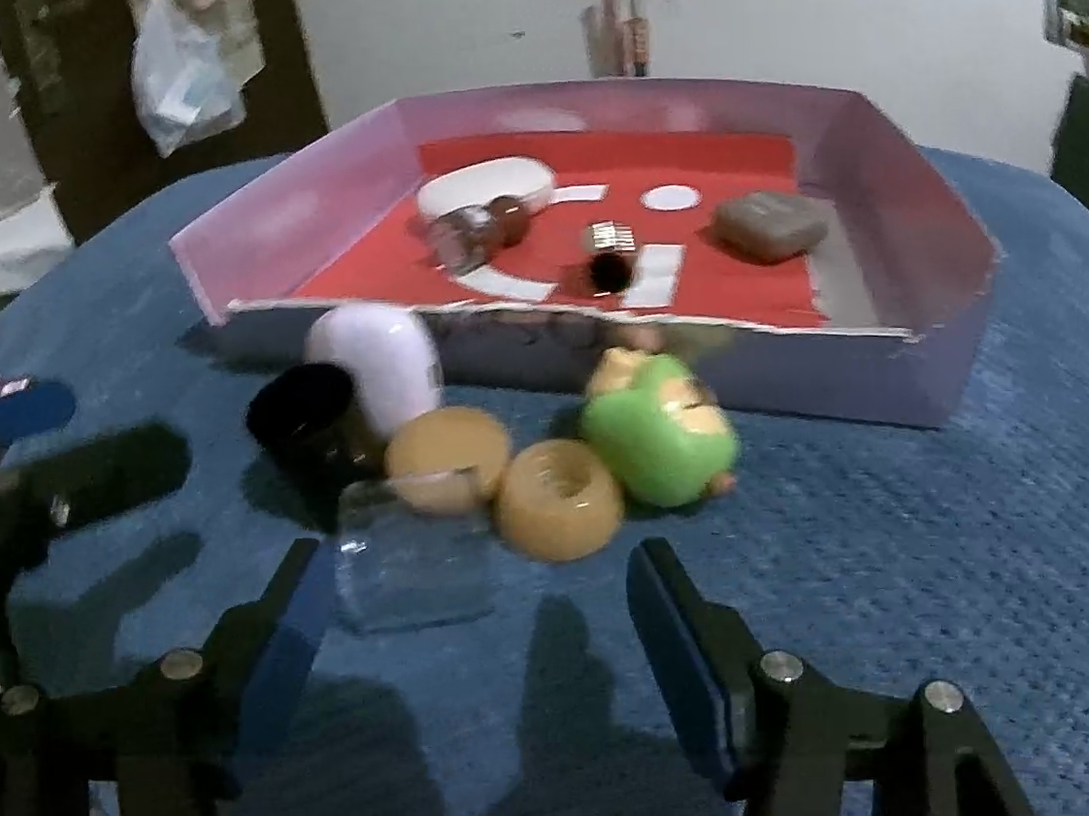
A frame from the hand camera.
Q1. Because of the pink tray at [951, 268], which side of the frame is the safe lane, right or left?
A1. left

Q2. A vertical line starts at the photo's centre and slides sideways. To reach a side edge without ever crossing the pink tray at [951, 268], which way should it slide, right or left?
A2. left

